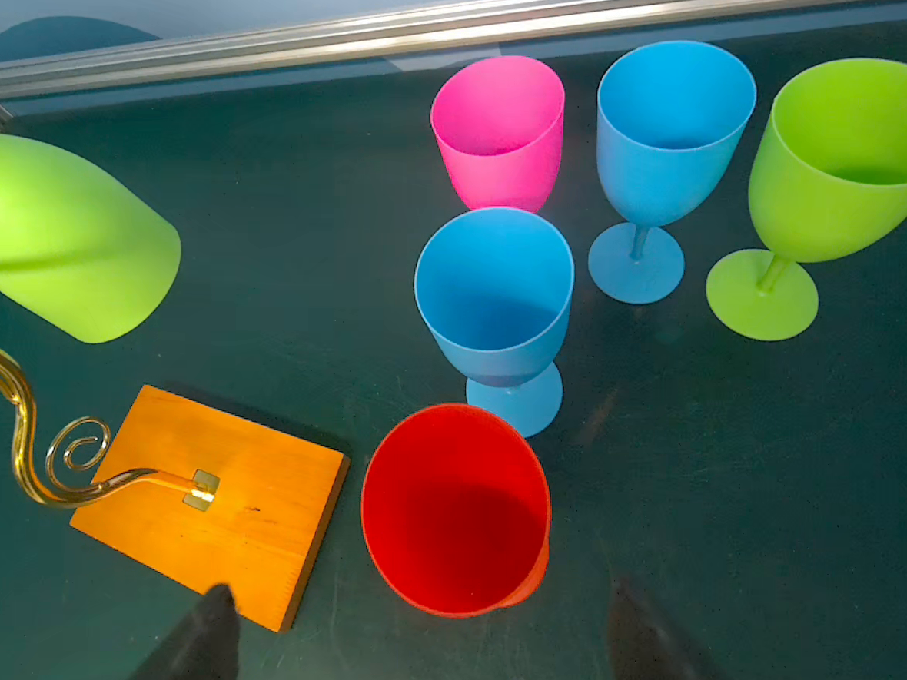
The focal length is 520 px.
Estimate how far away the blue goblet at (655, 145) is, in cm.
35.6
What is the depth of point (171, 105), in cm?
69.1
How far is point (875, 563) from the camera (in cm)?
31.2
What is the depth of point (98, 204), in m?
0.269
